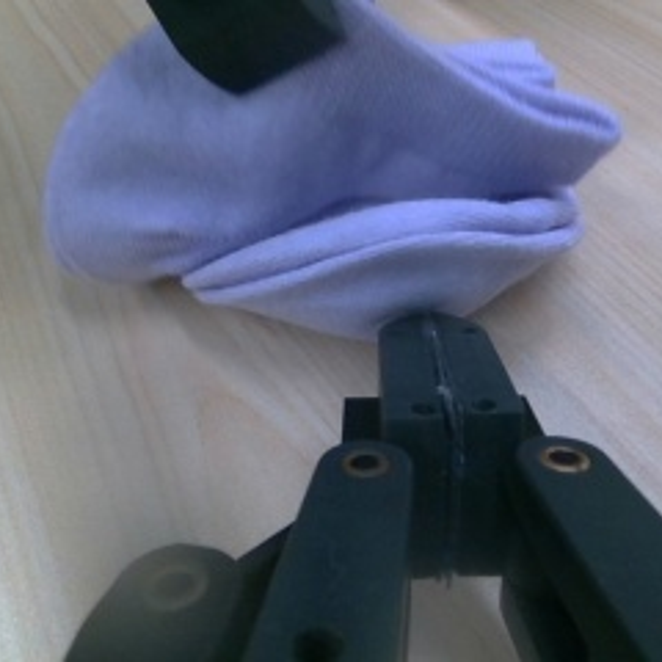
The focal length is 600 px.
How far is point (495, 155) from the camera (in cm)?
9.0
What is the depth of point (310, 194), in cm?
10.1
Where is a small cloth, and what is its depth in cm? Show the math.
Position in the image: (343, 199)
Endpoints: (79, 104), (578, 221)
Apparent span = sqrt((578 - 79)^2 + (221 - 104)^2) = 513 px
Real span ≈ 8.9 cm
Depth = focal length * real span / apparent span = 600 * 8.9 / 513 = 10.4 cm
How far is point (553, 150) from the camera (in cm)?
9.0
